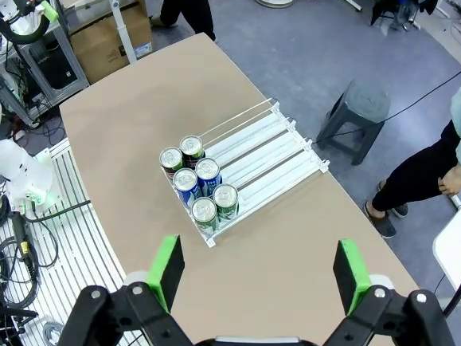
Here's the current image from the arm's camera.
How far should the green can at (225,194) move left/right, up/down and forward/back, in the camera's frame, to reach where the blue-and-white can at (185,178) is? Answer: left 86 mm, up 32 mm, forward 6 mm
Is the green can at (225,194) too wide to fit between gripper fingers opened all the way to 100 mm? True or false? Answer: false
